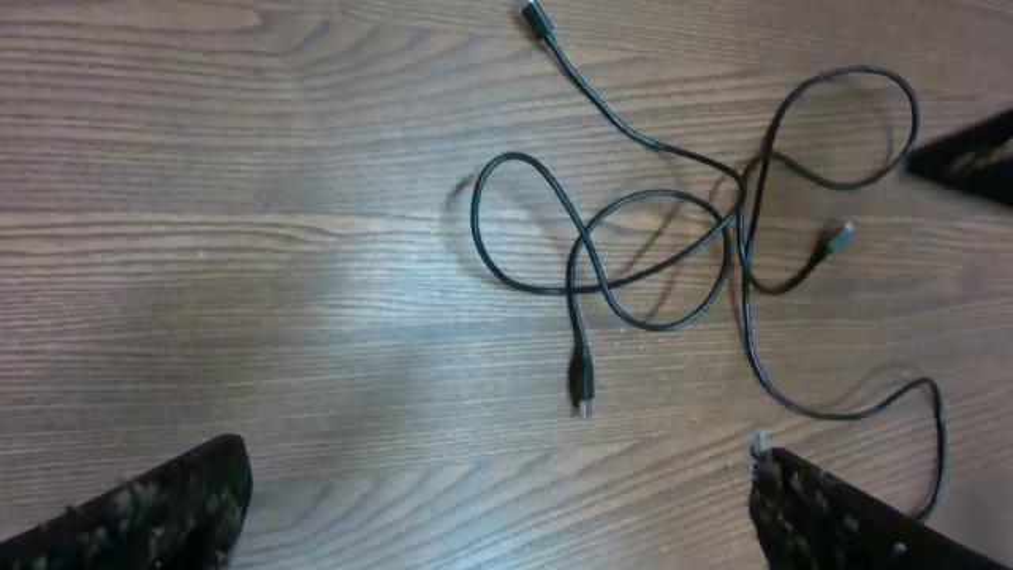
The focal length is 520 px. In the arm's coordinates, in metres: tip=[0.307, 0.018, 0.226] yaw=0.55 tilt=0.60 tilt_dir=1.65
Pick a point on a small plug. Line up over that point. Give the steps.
Small plug: at (581, 366)
Where the gripper would land: (393, 362)
Gap right in the image ≈ 0.126 m
Gap up in the image ≈ -0.003 m
Image right, in the arm's axes = (cos(yaw), sin(yaw)) = (cos(0.55), sin(0.55)) = (0.853, 0.523)
Image up, in the arm's axes = (-sin(yaw), cos(yaw)) = (-0.523, 0.853)
Move = gap right * image right + gap up * image up = 0.126 * (0.853, 0.523) + (-0.003) * (-0.523, 0.853) = (0.109, 0.063) m
New position = tip + move = (0.307, 0.018) + (0.109, 0.063) = (0.416, 0.081) m
Length of the move = sqrt(0.109^2 + 0.063^2) = 0.126 m
Lined up to begin with (within 0.02 m)? 0.126 >= 0.02, so no
